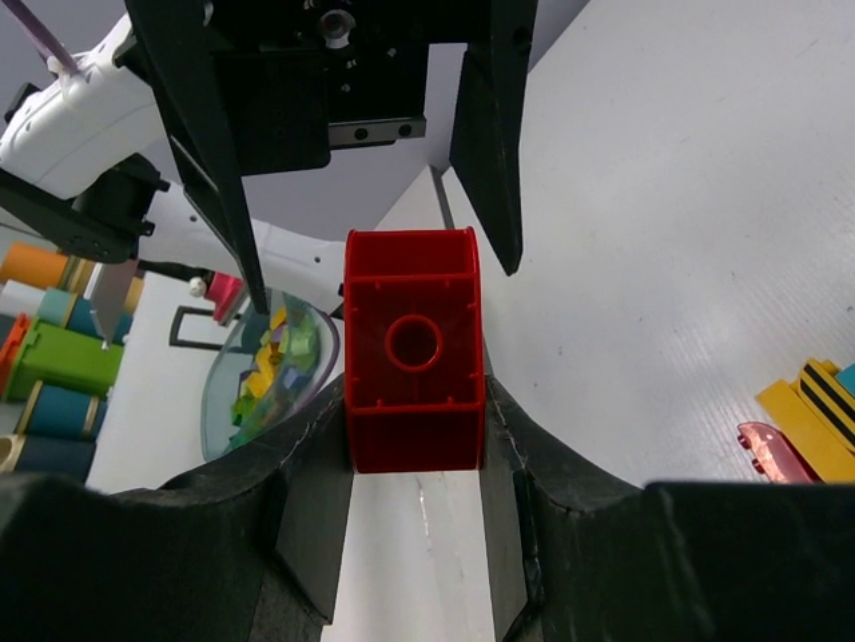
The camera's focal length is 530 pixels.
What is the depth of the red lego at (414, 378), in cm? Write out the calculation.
Physical size: about 5.8 cm
Edges: (411, 232), (416, 471)
Size in the image = sqrt((416 - 411)^2 + (471 - 232)^2) = 239 px
Depth = focal length * physical size / size in the image = 530 * 5.8 / 239 = 12.9 cm
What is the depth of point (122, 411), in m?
2.177
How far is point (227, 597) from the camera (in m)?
0.061
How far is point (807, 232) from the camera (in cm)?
34.6
